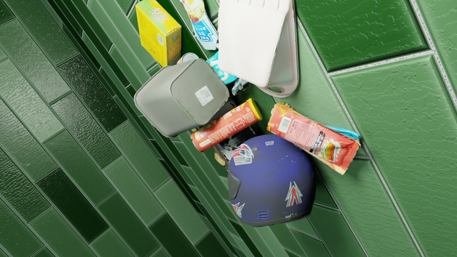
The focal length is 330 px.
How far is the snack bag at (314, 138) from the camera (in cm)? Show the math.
Edges: (270, 115), (353, 159)
True size parallel to the image plane: about 21.7 cm
Size in pixels = sqrt((353 - 270)^2 + (159 - 115)^2) = 94 px
Depth = focal length * true size / size in pixels = 330 * 21.7 / 94 = 76.2 cm
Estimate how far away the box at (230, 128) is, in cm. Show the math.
Edges: (194, 144), (258, 107)
True size parallel to the image plane: about 25.0 cm
Size in pixels = sqrt((258 - 194)^2 + (144 - 107)^2) = 74 px
Depth = focal length * true size / size in pixels = 330 * 25.0 / 74 = 111.5 cm
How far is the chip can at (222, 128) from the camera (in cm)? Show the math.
Edges: (193, 143), (258, 107)
True size parallel to the image plane: about 22.1 cm
Size in pixels = sqrt((258 - 193)^2 + (143 - 107)^2) = 74 px
Depth = focal length * true size / size in pixels = 330 * 22.1 / 74 = 98.6 cm
